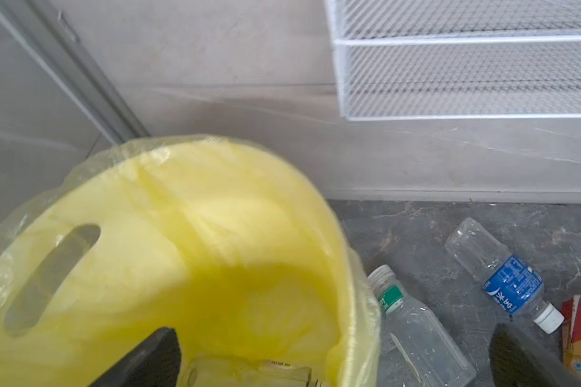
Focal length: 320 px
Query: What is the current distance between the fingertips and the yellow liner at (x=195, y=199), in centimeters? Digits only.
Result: 26.8
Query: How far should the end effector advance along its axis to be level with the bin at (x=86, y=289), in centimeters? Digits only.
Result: 15.2
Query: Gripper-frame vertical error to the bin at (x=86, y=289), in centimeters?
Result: down by 13.7
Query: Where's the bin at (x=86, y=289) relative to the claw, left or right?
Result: left
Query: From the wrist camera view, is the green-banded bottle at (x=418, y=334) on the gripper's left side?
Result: no
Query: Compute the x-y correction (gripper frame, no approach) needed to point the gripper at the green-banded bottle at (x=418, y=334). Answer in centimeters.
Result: right by 10.6; down by 26.8
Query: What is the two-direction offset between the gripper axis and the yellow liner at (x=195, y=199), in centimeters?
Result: left by 13.8; down by 8.7
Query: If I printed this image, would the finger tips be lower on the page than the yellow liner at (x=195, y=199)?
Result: yes
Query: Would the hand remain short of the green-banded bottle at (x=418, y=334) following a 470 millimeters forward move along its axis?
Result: no
